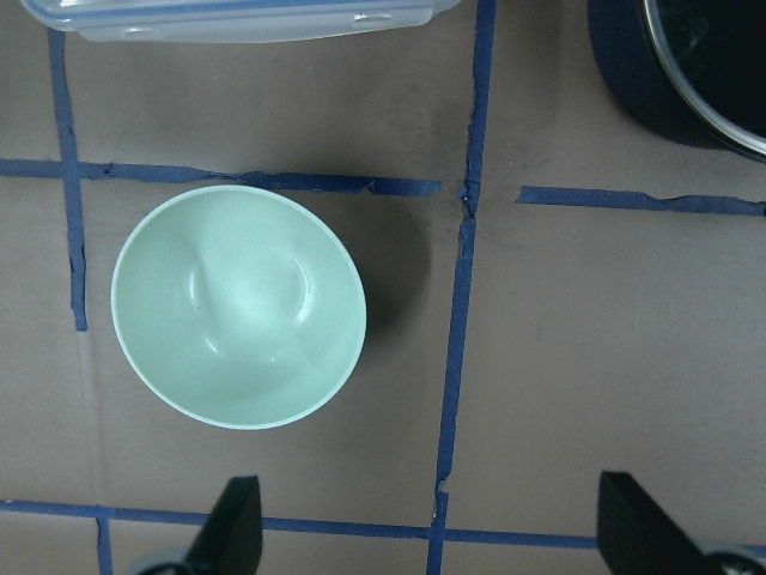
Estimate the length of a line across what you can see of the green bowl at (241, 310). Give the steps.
Physical span ≈ 13.5 cm
Opposite edges: (111, 307), (365, 307)
Apparent span = 365 - 111 = 254 px
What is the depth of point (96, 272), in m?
0.34
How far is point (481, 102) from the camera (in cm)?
31.1
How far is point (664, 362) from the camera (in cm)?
34.9
